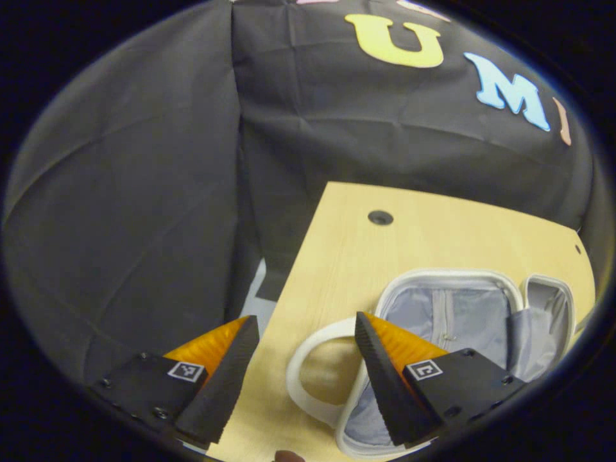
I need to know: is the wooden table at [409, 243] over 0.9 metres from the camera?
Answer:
no
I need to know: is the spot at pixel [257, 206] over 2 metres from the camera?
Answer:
no
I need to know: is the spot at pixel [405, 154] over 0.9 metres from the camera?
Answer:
no
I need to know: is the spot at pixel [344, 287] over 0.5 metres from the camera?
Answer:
no
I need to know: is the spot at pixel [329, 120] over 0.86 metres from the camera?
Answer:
no
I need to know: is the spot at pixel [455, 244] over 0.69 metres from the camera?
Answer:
no
